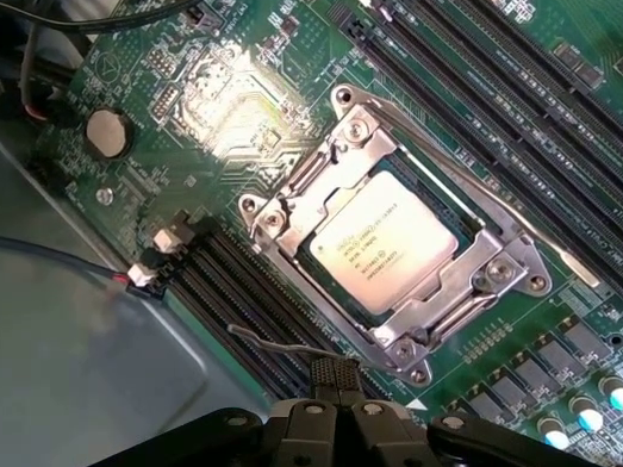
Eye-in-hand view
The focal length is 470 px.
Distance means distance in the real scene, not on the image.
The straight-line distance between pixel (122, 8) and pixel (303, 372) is 165 mm.
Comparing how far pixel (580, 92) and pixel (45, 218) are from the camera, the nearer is pixel (580, 92).
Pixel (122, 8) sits 186 mm from the camera.
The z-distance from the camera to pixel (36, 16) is 157 mm.
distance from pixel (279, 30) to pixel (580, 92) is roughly 102 mm
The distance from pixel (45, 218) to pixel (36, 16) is 82 mm.
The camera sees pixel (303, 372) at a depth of 192 mm.
